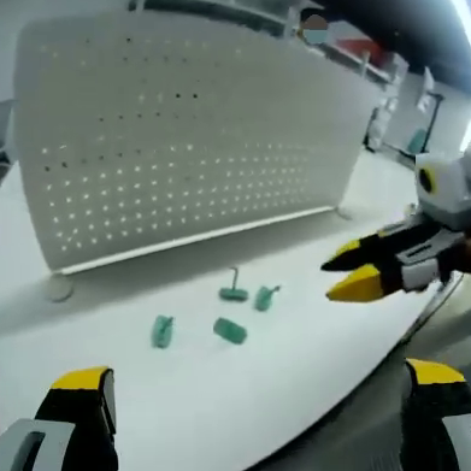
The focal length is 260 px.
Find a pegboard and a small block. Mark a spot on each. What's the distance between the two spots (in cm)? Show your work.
Pegboard: at (168, 128), depth ≈ 30.9 cm
Small block: at (229, 330), depth ≈ 32.3 cm
Offset in the image plane ≈ 28.6 cm
Depth offset = 32.3 − 30.9 = 1.4 cm
Total distance = √(offset in the image plane² + depth offset²) = √(28.6² + 1.4²) = 28.6 cm
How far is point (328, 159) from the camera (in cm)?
55.8
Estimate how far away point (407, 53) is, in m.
3.01
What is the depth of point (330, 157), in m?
0.56
